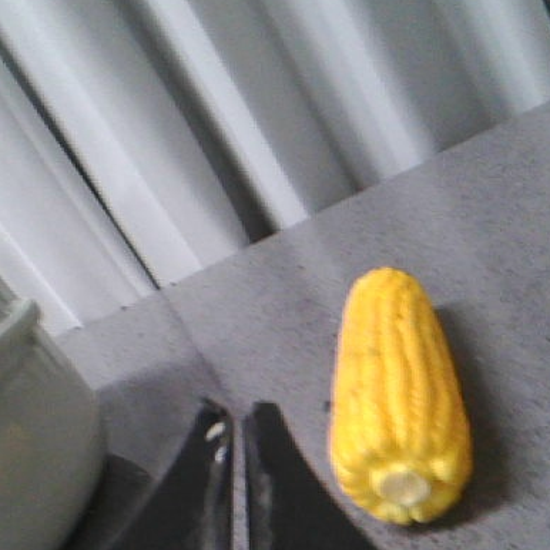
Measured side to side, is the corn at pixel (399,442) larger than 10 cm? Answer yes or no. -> no
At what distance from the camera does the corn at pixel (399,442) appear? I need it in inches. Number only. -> 9.5
